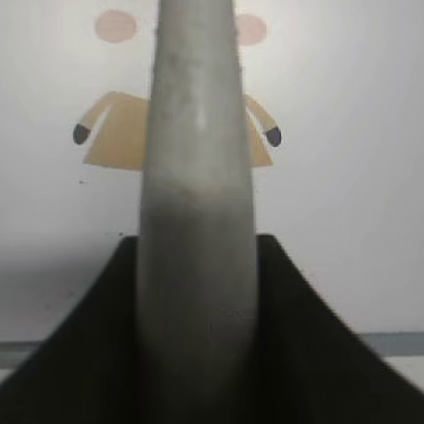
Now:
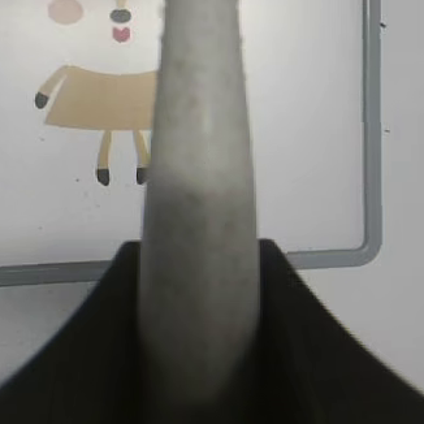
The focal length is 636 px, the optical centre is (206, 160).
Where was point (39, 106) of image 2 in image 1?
[78, 140]
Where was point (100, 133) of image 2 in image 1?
hidden
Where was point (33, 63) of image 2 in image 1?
[73, 87]
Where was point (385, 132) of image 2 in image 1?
out of view
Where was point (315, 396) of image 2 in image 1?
on the gripper
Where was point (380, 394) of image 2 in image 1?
on the gripper
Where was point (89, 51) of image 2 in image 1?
[142, 74]
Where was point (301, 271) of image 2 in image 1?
[399, 356]
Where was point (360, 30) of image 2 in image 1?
out of view
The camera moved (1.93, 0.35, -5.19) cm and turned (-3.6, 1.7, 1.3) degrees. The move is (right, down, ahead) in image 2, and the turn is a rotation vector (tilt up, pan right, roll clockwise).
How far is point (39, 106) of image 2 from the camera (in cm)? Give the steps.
Match in image 1: (78, 140)
Lens distortion: small
Without the rotation = (78, 140) rotated by (3.6, -1.7, -1.3) degrees = (57, 103)
Shift in x = 57 − 39 = 18 px
Pixels from centre = 57 − 206 = -149 px
Depth = (focal length × move right − pixels from centre × move ahead) ÷ shift = (636 × 1.93 − (-149) × (-5.19)) ÷ 18 = (1227.48 − 773.31) ÷ 18 = 454.17 ÷ 18 = 25.2 cm
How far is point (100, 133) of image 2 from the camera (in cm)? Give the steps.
Match in image 1: hidden, so can't triangulate
Depth ≈ 25.8 cm
